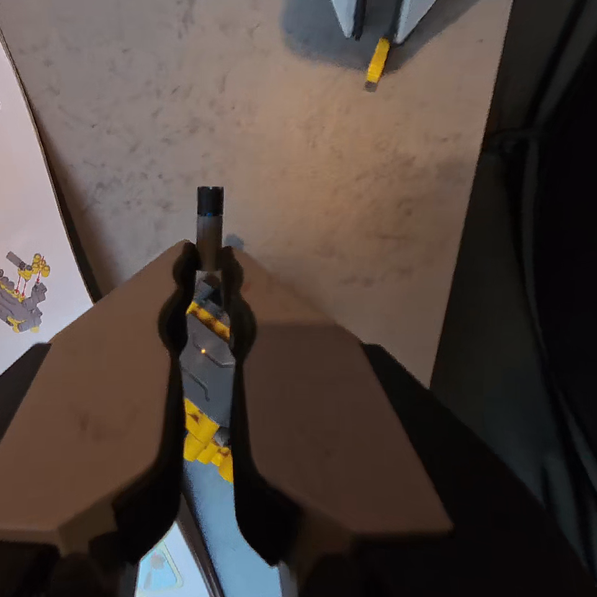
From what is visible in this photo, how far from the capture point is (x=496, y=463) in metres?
0.08

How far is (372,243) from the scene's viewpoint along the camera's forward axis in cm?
18.6

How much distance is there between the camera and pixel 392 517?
0.227 ft

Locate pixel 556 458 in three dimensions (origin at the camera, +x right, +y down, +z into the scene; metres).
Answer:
(0.117, 0.075, 0.263)

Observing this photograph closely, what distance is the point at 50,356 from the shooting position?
8.5 centimetres

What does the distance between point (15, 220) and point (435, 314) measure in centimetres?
16.1

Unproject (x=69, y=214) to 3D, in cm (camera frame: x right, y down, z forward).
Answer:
(-9.3, -3.4, 18.7)

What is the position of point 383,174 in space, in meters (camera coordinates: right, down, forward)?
(0.028, -0.044, 0.184)

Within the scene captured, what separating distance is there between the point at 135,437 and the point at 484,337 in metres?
0.22

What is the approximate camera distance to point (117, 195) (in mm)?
186

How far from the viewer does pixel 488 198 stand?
274 mm

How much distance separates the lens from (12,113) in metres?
0.18

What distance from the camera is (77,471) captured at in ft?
0.22

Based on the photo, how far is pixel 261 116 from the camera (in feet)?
0.60
